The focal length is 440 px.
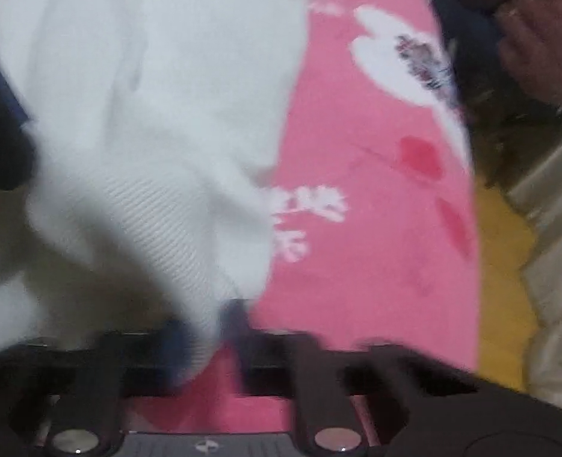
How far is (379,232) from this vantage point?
0.27m

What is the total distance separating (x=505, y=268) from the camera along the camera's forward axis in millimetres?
1183

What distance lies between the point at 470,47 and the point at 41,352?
136.5 cm

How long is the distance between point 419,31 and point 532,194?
3.516 feet

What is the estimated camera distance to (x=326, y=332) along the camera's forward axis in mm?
219

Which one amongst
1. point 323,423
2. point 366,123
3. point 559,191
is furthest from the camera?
point 559,191

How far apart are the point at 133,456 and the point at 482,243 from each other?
1.28m

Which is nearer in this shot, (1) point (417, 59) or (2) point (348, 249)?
(2) point (348, 249)

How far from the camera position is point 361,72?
1.272 ft

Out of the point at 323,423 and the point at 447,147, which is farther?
the point at 447,147

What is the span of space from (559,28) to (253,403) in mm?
1276

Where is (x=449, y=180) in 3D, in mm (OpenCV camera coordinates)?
(138, -37, 349)

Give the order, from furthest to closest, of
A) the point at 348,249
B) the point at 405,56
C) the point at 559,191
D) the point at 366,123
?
the point at 559,191 > the point at 405,56 > the point at 366,123 > the point at 348,249

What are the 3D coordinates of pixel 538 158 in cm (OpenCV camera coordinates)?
(86.9, -21.6, 132.0)

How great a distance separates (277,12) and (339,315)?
0.750ft

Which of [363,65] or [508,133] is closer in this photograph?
[363,65]

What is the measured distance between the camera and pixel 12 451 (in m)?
0.05

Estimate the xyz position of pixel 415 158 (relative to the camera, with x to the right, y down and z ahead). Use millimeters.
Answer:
(106, -53, 340)

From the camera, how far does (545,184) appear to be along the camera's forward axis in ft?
4.30

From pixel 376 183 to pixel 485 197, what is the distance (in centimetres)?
120.9

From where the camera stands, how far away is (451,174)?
35.5cm

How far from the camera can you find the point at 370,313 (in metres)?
0.24

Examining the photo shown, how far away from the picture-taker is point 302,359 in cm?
8.5
